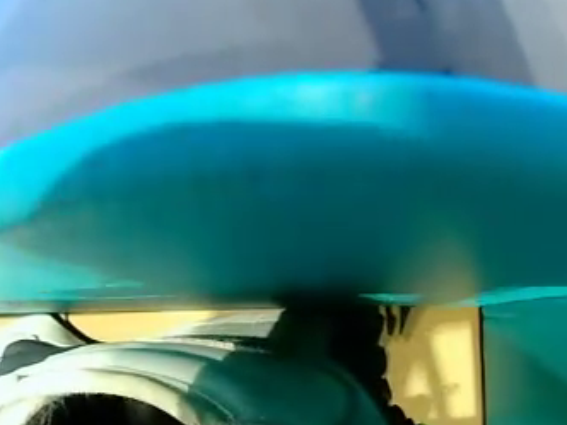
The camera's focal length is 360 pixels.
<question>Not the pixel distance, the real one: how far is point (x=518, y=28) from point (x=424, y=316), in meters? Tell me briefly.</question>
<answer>The segment joining point (x=518, y=28) and point (x=424, y=316) has a length of 0.206 meters.</answer>
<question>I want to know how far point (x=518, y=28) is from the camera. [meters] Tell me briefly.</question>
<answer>Seen from the camera, point (x=518, y=28) lies at a depth of 0.187 meters.</answer>
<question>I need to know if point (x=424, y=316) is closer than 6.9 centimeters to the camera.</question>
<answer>No</answer>
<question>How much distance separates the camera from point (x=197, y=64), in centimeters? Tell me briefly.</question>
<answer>Measured from the camera, point (x=197, y=64) is 20.8 centimeters away.</answer>
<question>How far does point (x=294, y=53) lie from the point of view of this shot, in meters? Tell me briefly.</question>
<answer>The range from the camera to point (x=294, y=53) is 0.198 meters.</answer>
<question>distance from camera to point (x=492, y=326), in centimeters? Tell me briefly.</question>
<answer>In this image, the depth of point (x=492, y=326) is roughly 12.5 centimeters.</answer>
